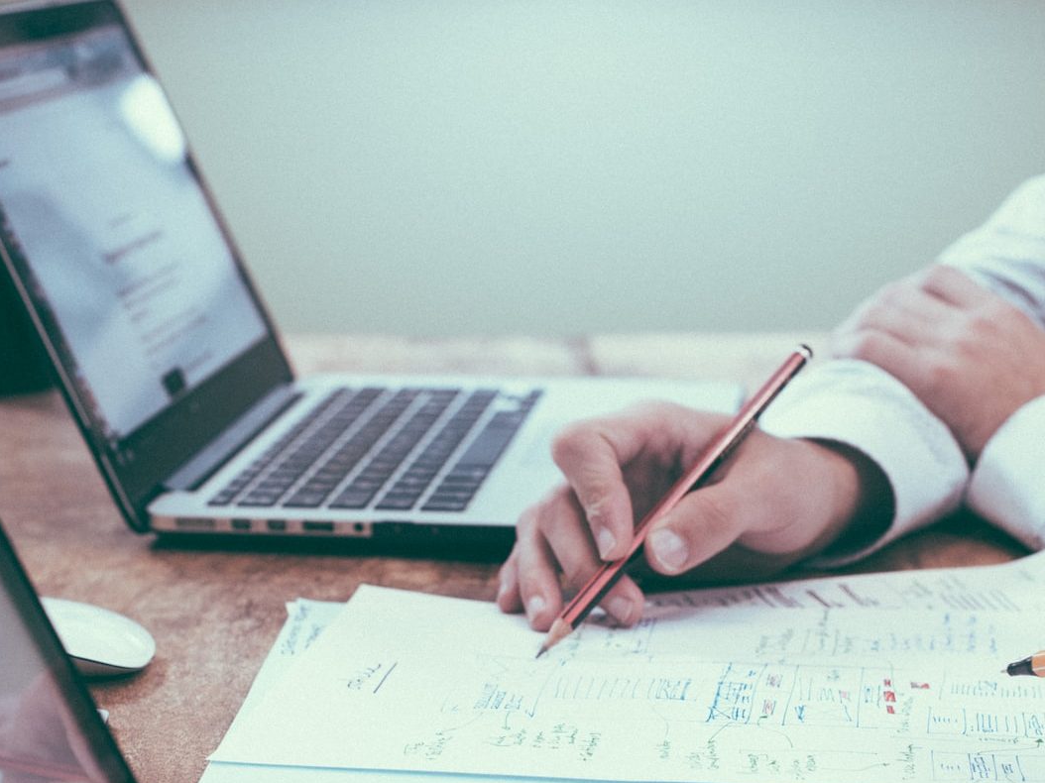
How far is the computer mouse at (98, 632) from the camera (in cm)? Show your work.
Opposite edges: (44, 611), (155, 645)
Actual size ≈ 5.7 cm
Size in pixels = sqrt((155 - 44)^2 + (645 - 611)^2) = 116 px
Focal length ≈ 1240 px
Distance = focal length * actual size / size in pixels = 1240 * 5.7 / 116 = 60.9 cm
